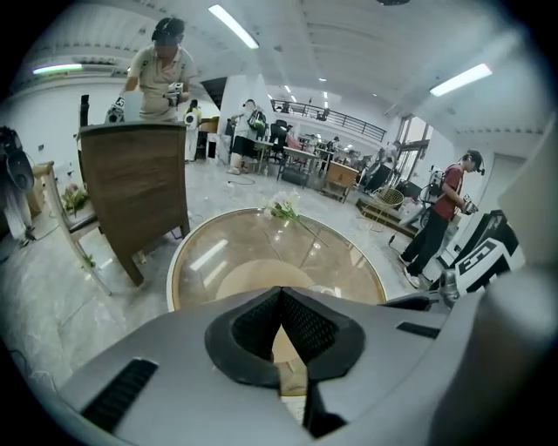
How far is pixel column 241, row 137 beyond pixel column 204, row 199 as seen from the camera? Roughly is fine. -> ~0.8 metres
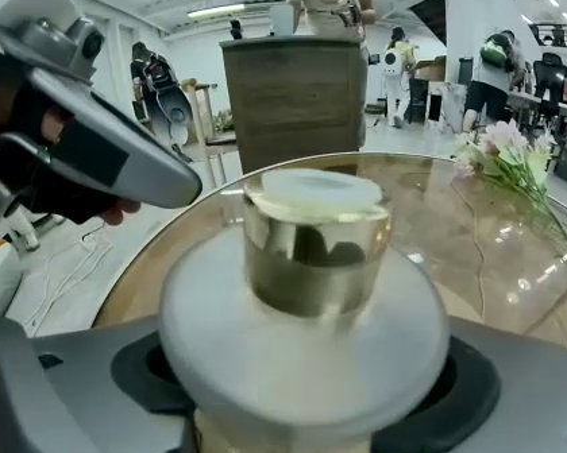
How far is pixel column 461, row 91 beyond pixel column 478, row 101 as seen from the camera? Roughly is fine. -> ~0.6 metres
